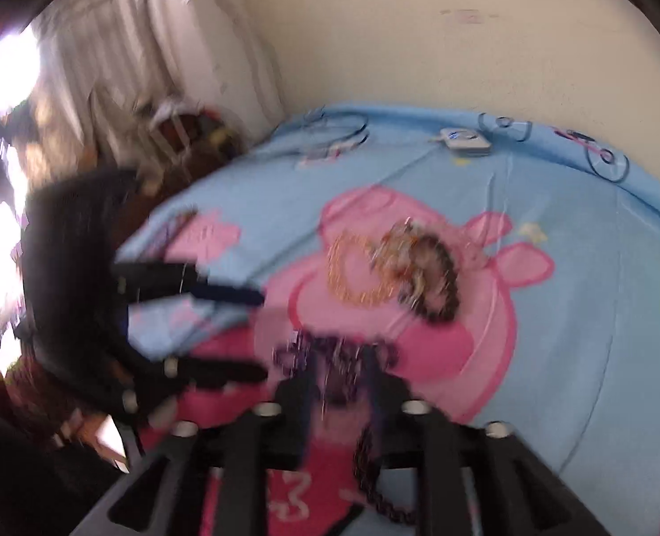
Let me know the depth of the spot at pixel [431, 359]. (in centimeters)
13.6 centimeters
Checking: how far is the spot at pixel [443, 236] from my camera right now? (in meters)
0.204 meters
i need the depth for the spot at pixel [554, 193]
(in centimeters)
20.5 centimeters
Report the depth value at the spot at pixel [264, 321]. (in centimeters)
19.2 centimeters
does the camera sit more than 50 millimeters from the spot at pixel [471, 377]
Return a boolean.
true
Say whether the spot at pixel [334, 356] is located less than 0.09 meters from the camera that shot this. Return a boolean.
false
